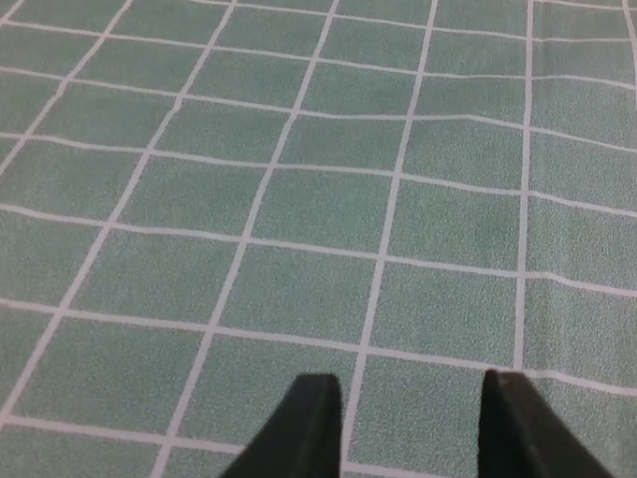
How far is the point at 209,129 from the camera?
1.125 ft

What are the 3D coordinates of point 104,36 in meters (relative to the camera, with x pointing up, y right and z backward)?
(0.092, -0.097, -0.389)

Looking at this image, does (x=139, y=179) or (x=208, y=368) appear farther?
(x=139, y=179)

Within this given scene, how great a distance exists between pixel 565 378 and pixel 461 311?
39mm

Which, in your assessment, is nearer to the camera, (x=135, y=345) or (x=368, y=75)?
(x=135, y=345)

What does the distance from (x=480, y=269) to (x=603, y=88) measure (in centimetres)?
12.9

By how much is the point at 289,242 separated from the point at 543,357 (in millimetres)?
95

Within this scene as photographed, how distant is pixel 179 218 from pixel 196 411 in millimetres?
81

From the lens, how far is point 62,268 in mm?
289

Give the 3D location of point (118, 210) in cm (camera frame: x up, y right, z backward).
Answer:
(1.1, -7.1, -30.9)

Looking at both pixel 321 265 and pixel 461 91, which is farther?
pixel 461 91

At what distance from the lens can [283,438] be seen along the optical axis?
9.6cm

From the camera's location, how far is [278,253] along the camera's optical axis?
0.967ft

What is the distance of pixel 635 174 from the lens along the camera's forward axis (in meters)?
0.33

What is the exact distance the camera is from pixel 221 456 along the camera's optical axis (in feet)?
0.79

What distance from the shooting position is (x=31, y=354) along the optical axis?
0.27 m

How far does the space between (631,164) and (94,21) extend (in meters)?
0.25

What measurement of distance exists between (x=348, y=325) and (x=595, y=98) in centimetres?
16.7

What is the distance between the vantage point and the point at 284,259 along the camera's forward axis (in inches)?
11.52

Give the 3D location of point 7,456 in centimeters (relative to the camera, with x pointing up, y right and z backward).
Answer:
(-5.9, -8.5, -24.1)

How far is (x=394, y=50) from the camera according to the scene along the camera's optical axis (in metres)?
0.39

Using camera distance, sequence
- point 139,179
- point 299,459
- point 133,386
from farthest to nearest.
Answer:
point 139,179 → point 133,386 → point 299,459

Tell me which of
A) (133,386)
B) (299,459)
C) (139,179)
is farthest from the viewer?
(139,179)
